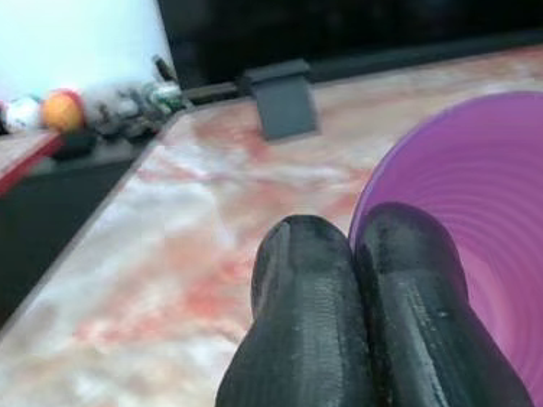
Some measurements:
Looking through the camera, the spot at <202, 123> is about 82.4 cm away.
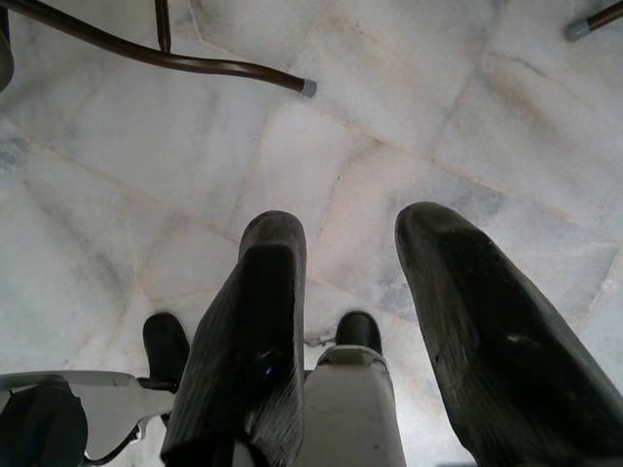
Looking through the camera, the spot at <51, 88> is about 72.3 cm away.
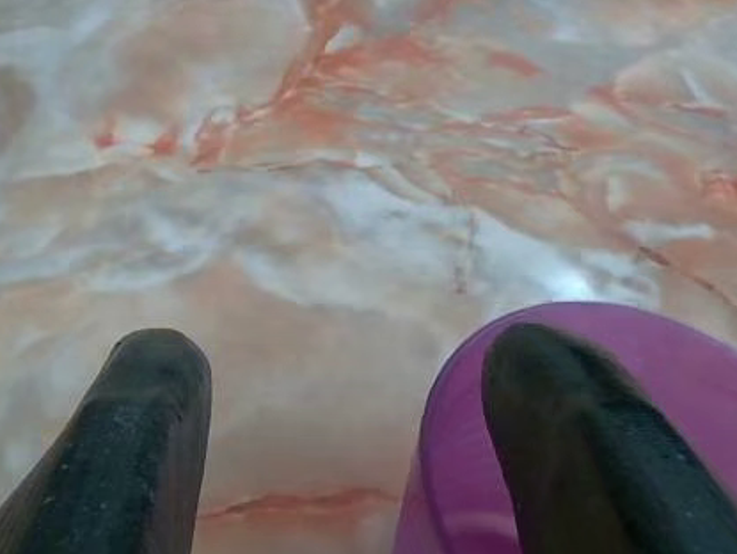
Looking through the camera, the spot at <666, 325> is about 13.7 cm away.
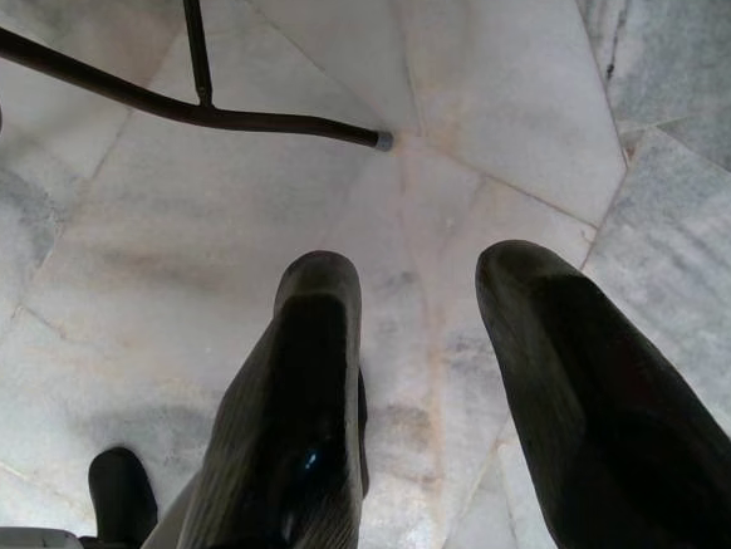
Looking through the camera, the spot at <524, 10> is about 67.3 cm away.
